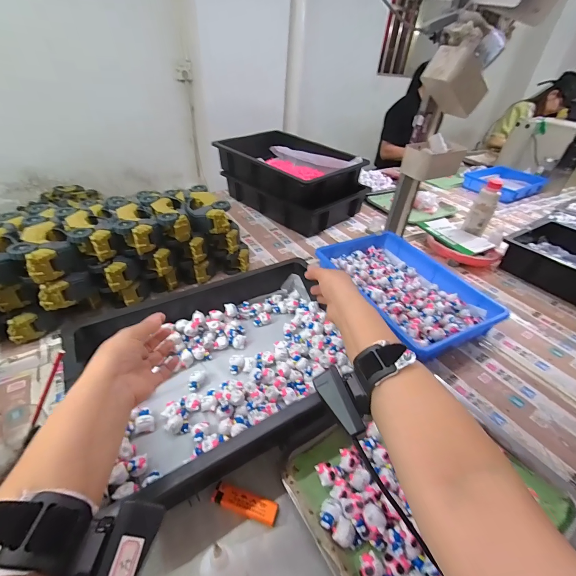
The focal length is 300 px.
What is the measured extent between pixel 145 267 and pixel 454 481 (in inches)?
23.88

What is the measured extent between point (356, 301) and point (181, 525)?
1.069 feet

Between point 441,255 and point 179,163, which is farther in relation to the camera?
point 179,163

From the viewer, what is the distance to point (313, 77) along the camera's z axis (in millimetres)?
2027

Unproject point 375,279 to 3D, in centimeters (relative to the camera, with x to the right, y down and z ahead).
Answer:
(20.1, -1.9, 68.7)

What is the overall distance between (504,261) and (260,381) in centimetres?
79.1

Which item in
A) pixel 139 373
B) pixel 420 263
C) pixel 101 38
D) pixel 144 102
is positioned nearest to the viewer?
pixel 139 373

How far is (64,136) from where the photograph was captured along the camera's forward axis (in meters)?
1.61

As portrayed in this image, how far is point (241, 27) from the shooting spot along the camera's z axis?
1543 millimetres

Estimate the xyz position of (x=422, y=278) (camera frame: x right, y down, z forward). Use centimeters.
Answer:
(31.8, -2.3, 71.1)

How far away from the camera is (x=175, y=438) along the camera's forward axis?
0.42 m

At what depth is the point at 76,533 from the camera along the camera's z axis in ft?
0.60

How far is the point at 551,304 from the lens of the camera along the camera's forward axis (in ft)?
2.43

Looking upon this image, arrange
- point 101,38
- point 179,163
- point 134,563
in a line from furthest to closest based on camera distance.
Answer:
point 179,163 > point 101,38 > point 134,563

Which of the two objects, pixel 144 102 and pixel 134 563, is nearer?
pixel 134 563

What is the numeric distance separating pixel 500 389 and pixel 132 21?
2.10m

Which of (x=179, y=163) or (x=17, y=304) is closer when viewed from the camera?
(x=17, y=304)

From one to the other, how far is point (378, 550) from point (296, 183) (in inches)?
29.93

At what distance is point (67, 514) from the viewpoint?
18.2 cm

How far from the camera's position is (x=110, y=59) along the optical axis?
1.53 meters

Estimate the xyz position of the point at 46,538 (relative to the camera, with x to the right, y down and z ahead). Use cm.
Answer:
(-13.8, 14.3, 17.2)

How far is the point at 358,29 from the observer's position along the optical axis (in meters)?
1.80

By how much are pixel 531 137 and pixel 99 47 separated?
2163 millimetres
